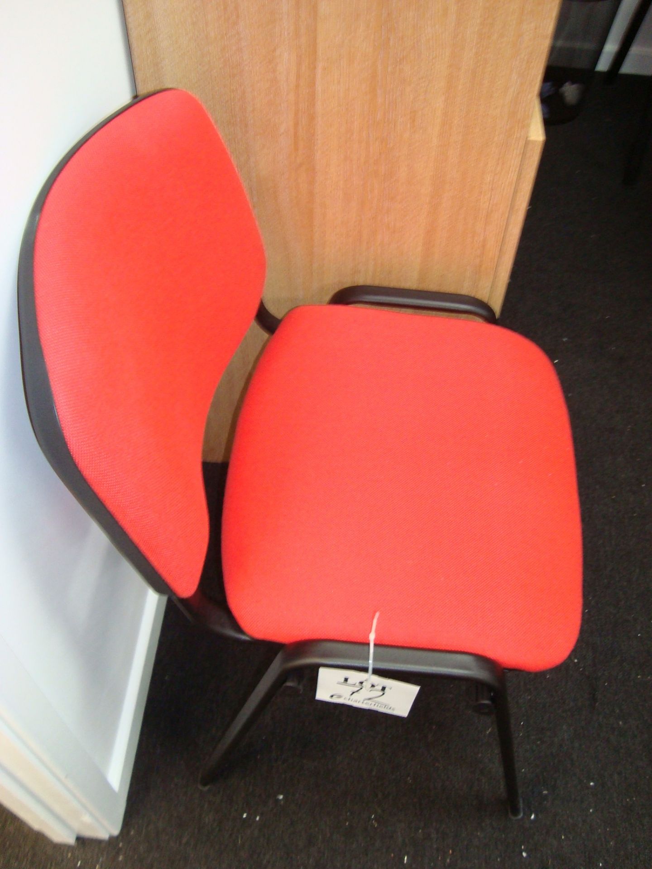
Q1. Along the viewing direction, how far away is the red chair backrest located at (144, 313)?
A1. 826 millimetres

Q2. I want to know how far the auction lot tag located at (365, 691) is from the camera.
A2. 939 millimetres

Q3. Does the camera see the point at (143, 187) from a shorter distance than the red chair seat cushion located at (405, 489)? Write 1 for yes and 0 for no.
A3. 1

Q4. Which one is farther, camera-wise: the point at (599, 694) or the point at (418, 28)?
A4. The point at (599, 694)

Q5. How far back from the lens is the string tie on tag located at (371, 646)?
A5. 881 millimetres

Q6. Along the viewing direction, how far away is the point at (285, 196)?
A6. 1138 millimetres

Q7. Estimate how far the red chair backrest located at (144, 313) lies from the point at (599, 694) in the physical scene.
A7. 908 millimetres

